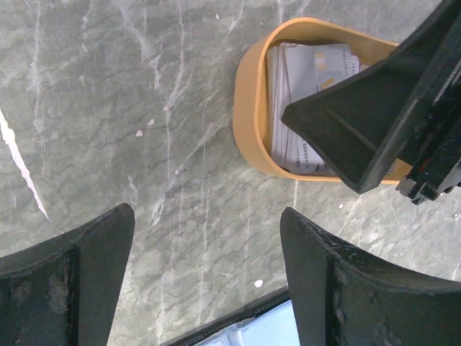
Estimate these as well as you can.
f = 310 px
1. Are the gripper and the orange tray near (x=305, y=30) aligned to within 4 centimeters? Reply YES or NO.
NO
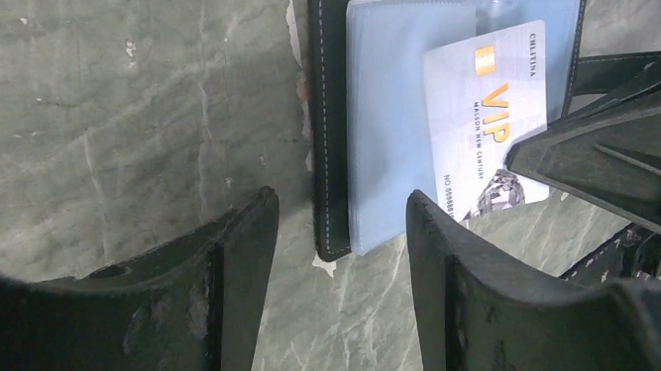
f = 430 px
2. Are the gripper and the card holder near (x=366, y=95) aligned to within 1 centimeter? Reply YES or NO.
NO
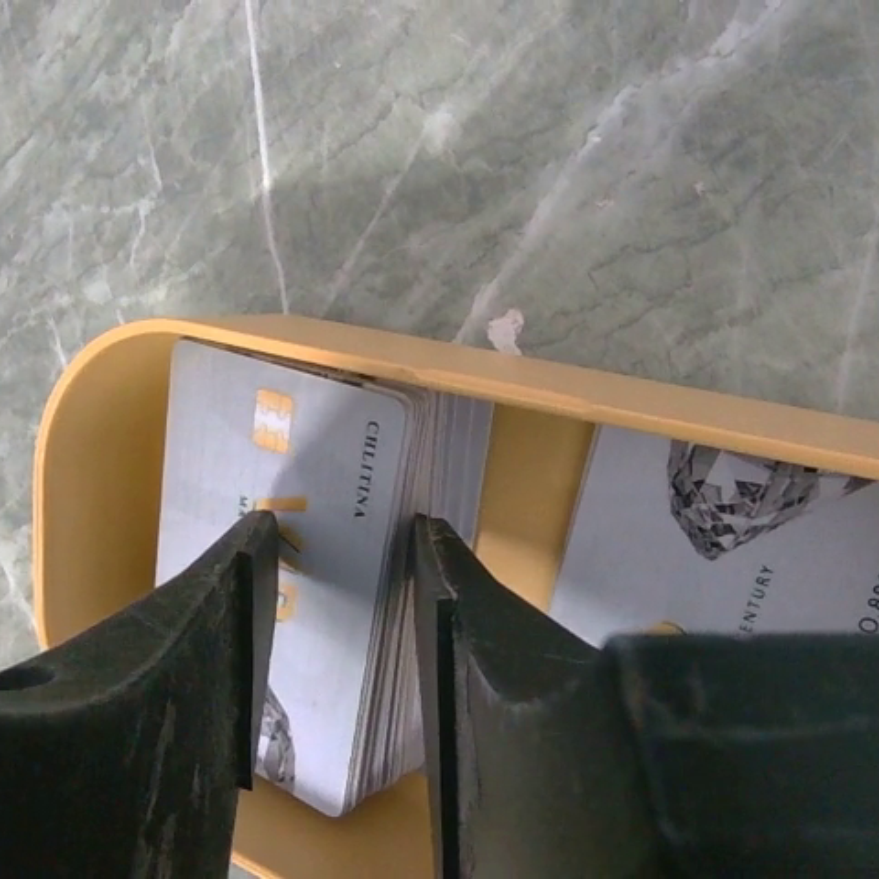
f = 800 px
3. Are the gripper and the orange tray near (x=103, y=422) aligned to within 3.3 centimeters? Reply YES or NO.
NO
